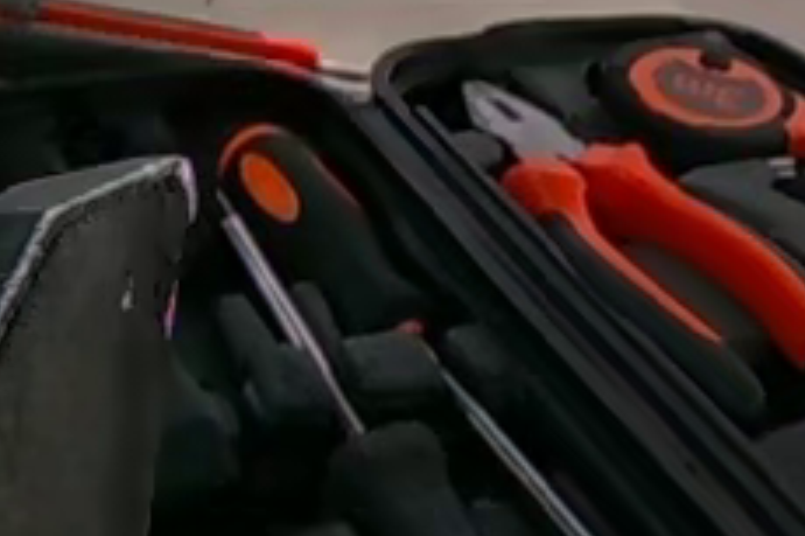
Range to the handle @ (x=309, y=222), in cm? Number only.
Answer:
31.6
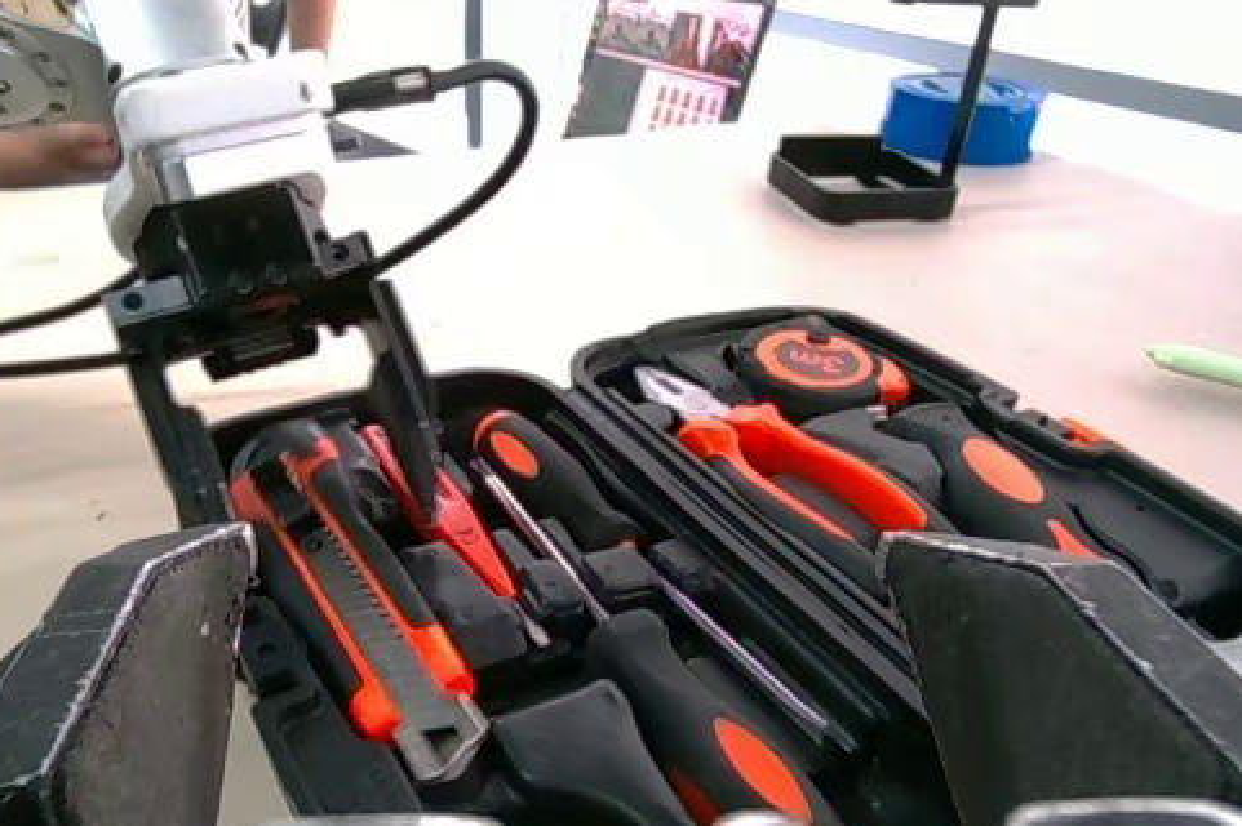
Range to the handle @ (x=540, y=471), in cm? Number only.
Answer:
33.0
